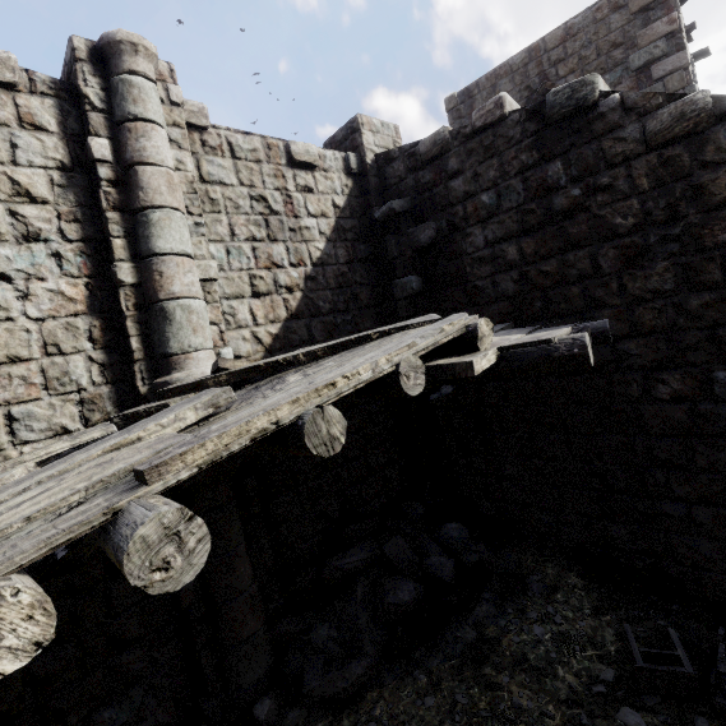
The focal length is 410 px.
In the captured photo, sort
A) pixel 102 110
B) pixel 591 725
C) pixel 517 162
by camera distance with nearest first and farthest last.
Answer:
pixel 591 725 → pixel 102 110 → pixel 517 162

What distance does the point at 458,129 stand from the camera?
283 inches

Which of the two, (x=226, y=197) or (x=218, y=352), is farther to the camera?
(x=226, y=197)

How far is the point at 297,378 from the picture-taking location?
3.60m

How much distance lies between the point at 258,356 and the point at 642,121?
6432mm

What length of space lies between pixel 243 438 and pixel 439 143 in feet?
23.8

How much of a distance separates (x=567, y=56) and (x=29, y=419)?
13907mm

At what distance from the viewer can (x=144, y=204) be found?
551cm

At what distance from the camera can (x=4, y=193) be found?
16.5ft

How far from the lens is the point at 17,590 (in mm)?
1402

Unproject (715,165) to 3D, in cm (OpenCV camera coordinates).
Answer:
(424, -238, 475)

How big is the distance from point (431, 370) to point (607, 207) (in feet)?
14.3

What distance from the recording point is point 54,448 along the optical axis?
3624 millimetres

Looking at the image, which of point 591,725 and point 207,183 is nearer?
point 591,725

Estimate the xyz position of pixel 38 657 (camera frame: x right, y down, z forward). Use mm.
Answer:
(-3664, 3339, 4779)

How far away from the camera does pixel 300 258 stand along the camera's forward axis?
25.1 ft

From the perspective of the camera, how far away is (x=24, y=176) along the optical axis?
204 inches

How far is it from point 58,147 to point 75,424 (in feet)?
11.8

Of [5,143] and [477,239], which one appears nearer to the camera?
[5,143]

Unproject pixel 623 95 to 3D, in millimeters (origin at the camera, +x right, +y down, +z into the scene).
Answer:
(3479, -3578, 5312)

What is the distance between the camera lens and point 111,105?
5.63m

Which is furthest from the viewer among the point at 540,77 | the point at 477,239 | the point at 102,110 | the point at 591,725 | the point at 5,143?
the point at 540,77

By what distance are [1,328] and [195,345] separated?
2059 mm
